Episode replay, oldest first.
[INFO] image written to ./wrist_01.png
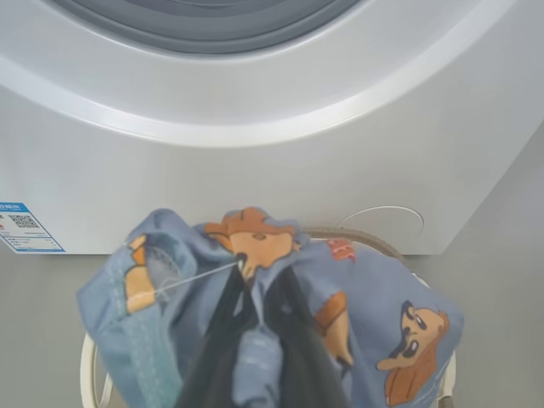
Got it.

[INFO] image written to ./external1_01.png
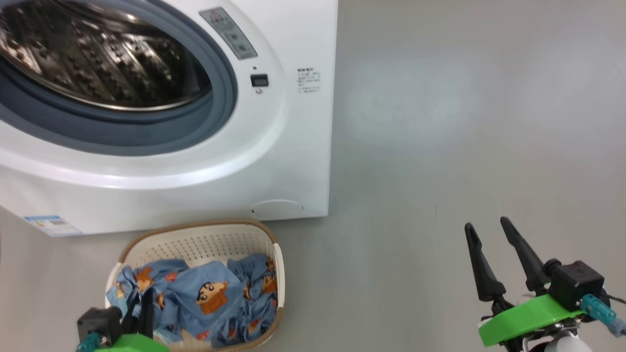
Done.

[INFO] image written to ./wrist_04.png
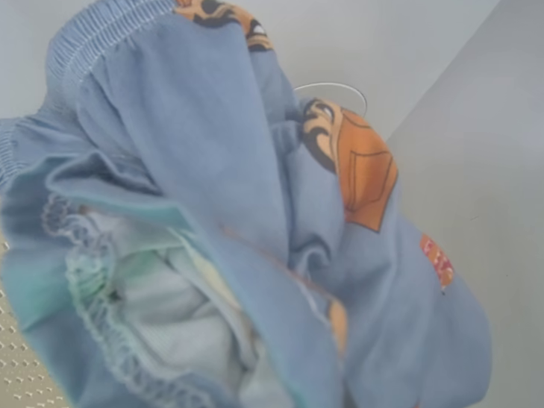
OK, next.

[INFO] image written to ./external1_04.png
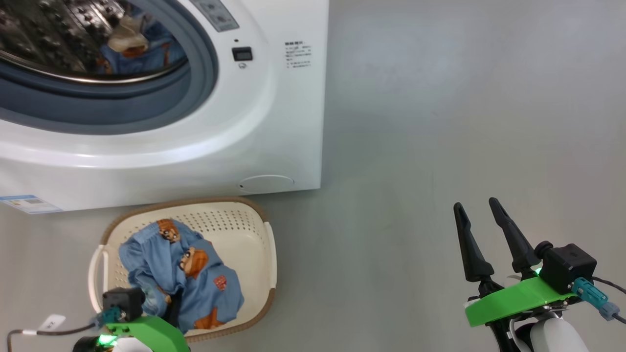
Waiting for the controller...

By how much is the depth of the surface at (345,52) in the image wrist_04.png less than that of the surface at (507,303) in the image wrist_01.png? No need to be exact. 156 millimeters
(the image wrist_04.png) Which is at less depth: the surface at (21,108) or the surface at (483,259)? the surface at (21,108)
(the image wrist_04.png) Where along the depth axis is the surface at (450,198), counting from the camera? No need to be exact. approximately 442 millimeters
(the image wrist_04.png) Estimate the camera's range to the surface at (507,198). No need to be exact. approximately 456 millimeters
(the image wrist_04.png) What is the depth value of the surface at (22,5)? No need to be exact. approximately 219 millimeters
